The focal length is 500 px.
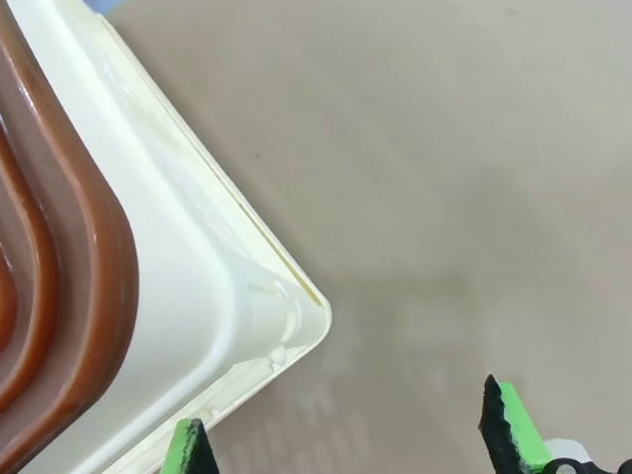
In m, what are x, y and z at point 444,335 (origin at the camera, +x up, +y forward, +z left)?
(-0.048, 0.238, -0.063)

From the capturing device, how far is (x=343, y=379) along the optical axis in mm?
242

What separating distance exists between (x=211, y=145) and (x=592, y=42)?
0.23 m

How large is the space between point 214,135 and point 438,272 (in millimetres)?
143

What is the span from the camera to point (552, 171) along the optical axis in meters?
0.24

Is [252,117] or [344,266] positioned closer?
[344,266]

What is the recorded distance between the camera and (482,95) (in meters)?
0.26

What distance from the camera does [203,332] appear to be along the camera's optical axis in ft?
0.25

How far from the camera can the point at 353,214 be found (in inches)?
10.06

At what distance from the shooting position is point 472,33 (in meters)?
0.26

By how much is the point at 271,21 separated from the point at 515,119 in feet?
0.50

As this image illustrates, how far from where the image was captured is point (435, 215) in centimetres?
24.9

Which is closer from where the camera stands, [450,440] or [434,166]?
[450,440]

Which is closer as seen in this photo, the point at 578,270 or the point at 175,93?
the point at 578,270

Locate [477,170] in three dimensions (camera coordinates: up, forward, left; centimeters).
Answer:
(3.6, 25.0, -8.3)

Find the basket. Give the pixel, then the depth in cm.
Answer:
(229, 312), 7.9 cm

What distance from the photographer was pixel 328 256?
0.25 metres

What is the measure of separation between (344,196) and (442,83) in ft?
0.27
